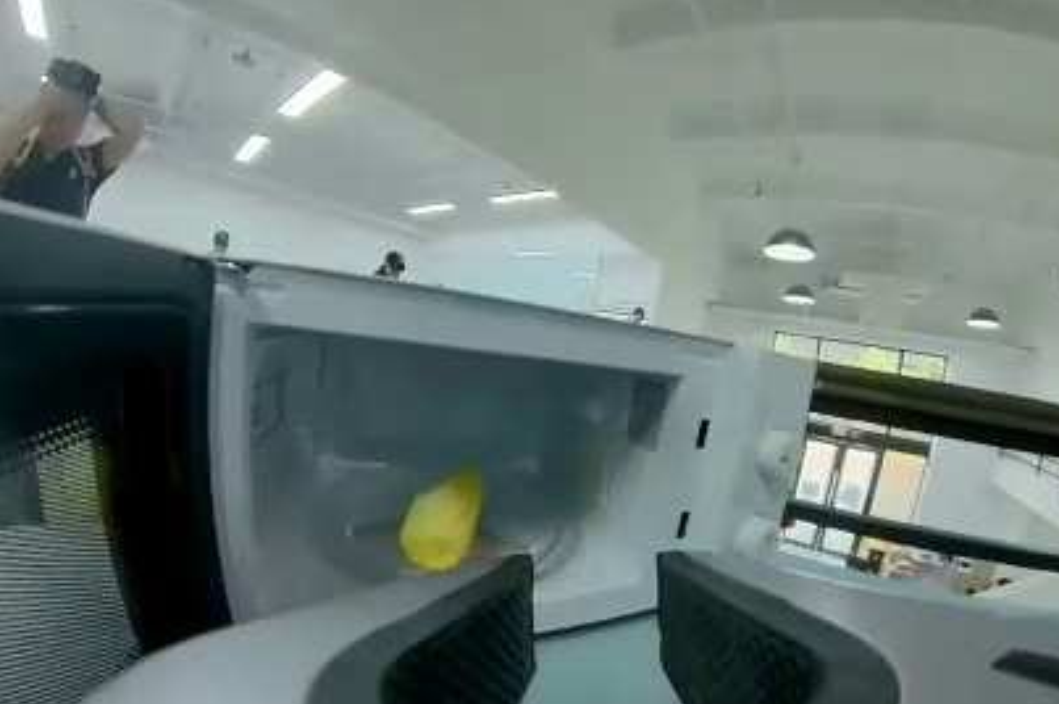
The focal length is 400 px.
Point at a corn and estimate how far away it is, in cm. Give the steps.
Location: (442, 518)
Opposite edges: (408, 507), (476, 530)
Span in pixels = √((476 - 408)² + (530 - 507)²) = 72 px
True span ≈ 5.3 cm
Depth = focal length · true span / span in pixels = 400 · 5.3 / 72 = 29.4 cm
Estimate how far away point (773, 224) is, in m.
5.094
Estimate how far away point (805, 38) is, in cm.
234.2
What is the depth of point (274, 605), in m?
0.183
